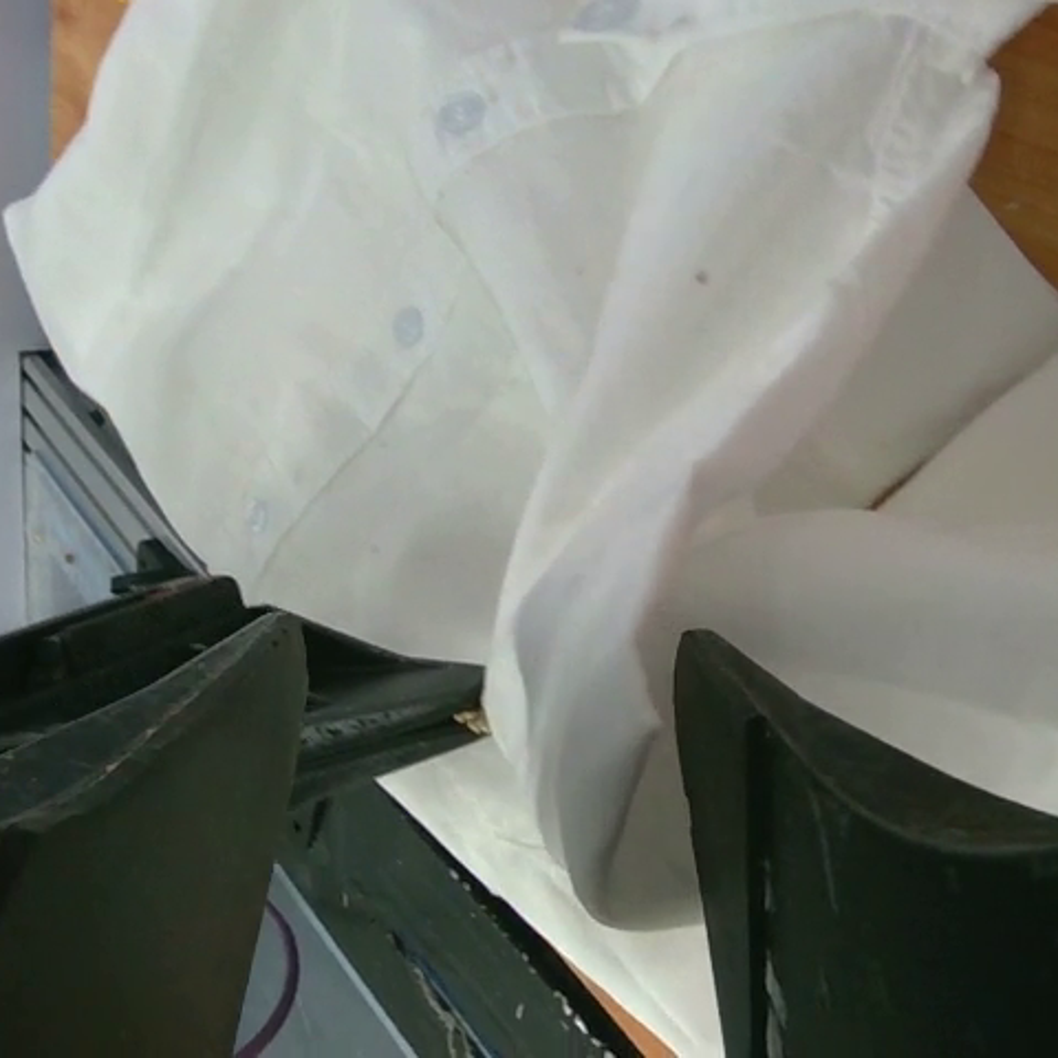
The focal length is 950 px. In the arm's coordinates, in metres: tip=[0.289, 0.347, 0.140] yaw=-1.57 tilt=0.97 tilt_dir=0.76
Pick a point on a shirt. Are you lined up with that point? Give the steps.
Shirt: at (591, 439)
Where the gripper would land if it went straight down: (536, 620)
Error right in the picture ≈ -0.006 m (measured parallel to the ground, though from here the point appears right of the landing spot)
Error up in the picture ≈ 0.027 m
Picture right, in the arm's axes = (cos(yaw), sin(yaw)) = (cos(-1.57), sin(-1.57)) = (0.001, -1.000)
Picture up, in the arm's axes = (-sin(yaw), cos(yaw)) = (1.000, 0.001)
Move = error right × picture right + error up × picture up = -0.006 × (0.001, -1.000) + 0.027 × (1.000, 0.001) = (0.027, 0.006) m
New position = tip + move = (0.289, 0.347) + (0.027, 0.006) = (0.316, 0.353) m
Distance to move = √(0.027² + 0.006²) = 0.028 m
Lined up (within 0.02 m)? 0.028 ≥ 0.02, so no
